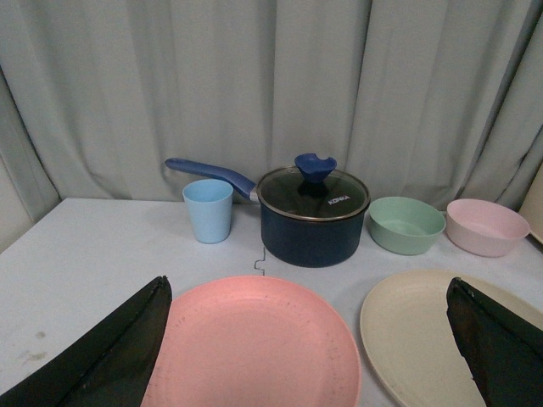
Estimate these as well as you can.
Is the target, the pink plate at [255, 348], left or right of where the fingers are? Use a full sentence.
To center on the pink plate at [255, 348], the arm must translate left.
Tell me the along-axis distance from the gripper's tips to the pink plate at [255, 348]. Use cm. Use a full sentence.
Only counting the approach direction, the pink plate at [255, 348] is forward of the fingertip plane by 17.3 centimeters.
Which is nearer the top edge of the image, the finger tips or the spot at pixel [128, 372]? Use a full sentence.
The finger tips are closer to the top edge than the spot at pixel [128, 372].
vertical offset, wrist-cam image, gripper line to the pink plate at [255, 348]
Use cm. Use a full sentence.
In the eye-in-hand camera, the up/down gap between the gripper's aim and the pink plate at [255, 348] is 25.6 centimeters down.
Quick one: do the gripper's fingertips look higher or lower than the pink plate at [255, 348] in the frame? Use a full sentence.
In the frame, the gripper's fingertips appear higher than the pink plate at [255, 348].
